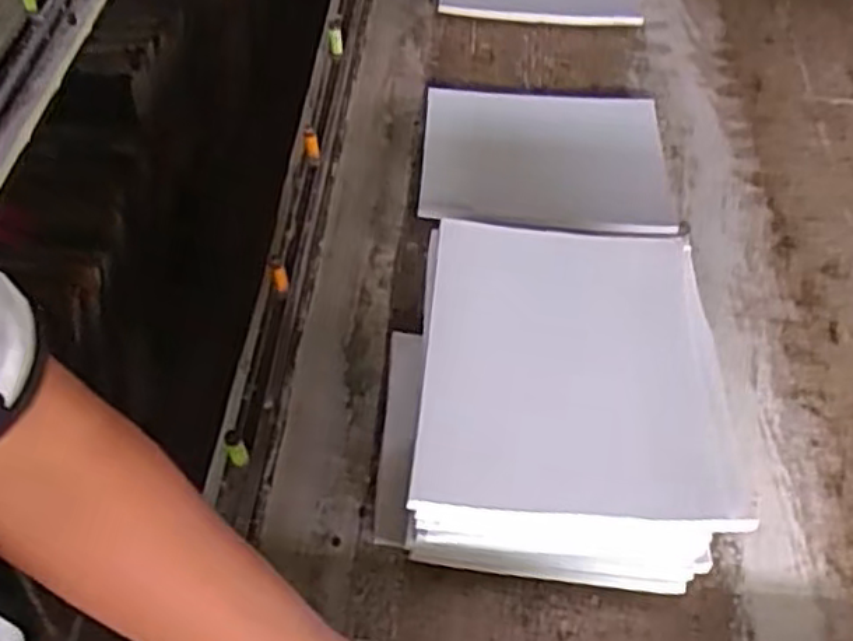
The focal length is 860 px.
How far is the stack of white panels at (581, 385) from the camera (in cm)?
71.9
